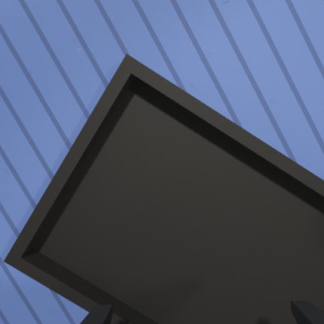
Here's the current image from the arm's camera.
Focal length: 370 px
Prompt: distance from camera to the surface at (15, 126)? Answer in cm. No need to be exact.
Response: 22 cm

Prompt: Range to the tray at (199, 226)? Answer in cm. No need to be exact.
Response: 22 cm

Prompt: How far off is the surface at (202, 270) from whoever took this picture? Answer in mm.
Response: 222 mm

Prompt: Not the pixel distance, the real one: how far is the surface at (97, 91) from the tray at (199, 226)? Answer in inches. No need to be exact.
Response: 4 in

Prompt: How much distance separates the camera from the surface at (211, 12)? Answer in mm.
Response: 206 mm

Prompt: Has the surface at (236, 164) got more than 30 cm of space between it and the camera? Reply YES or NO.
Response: NO

